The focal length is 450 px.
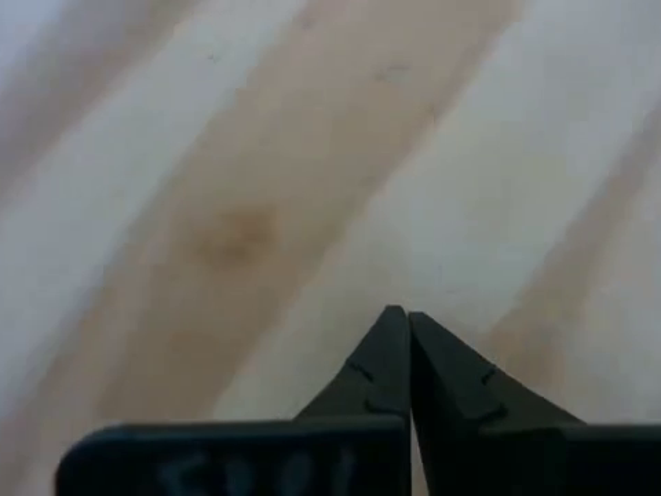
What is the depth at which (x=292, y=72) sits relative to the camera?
0.358 feet

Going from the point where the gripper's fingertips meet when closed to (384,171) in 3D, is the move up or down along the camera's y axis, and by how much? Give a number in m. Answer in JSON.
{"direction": "up", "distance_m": 0.039}

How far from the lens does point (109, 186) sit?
0.358 ft

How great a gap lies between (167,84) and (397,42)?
56 millimetres

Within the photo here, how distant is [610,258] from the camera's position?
0.108 metres

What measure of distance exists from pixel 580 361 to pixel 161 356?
10.3cm

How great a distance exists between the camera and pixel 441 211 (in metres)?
0.108

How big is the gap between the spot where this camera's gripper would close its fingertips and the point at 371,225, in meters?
0.028

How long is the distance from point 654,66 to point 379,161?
7.7cm

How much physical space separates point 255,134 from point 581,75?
0.084 m

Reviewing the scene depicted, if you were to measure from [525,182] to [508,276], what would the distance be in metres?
0.024

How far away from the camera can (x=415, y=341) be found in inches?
3.43

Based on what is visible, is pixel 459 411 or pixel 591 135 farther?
pixel 591 135

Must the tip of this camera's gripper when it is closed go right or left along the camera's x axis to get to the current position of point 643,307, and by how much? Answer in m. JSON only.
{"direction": "right", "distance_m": 0.061}

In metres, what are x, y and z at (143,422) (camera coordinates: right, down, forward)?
(-0.043, 0.041, 0.108)

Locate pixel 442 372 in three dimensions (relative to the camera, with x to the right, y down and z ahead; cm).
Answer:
(1.9, 2.1, 7.3)

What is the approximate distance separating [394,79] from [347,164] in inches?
0.95

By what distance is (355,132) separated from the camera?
10.9 centimetres

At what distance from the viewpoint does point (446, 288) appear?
108 mm

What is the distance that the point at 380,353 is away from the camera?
0.262 ft

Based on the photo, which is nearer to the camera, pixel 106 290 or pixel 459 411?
pixel 459 411

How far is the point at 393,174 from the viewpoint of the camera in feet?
0.356

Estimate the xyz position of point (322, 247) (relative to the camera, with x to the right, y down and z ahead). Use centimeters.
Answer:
(-0.1, 0.0, 10.8)

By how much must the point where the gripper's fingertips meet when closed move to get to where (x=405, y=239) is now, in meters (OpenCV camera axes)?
(-0.002, -0.022, 0.000)
